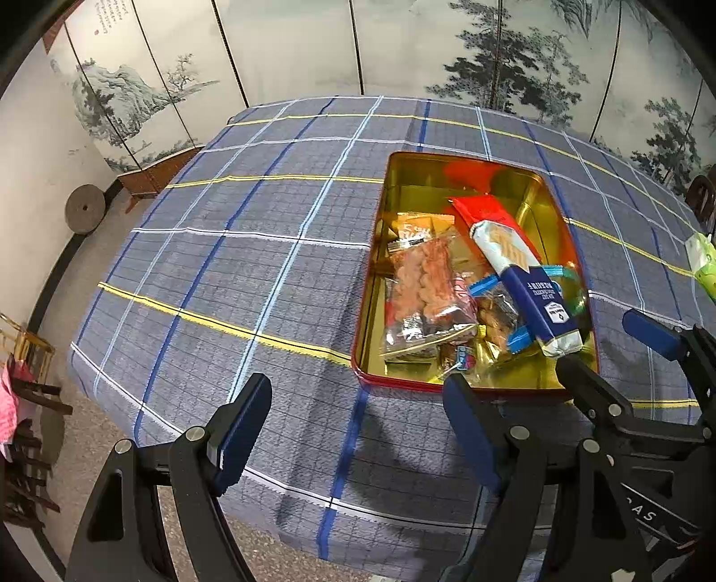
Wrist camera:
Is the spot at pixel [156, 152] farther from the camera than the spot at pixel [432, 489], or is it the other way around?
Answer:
the spot at pixel [156, 152]
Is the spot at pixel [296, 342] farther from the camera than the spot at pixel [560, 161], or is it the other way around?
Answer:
the spot at pixel [560, 161]
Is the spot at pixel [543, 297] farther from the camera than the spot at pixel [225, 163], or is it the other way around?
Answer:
the spot at pixel [225, 163]
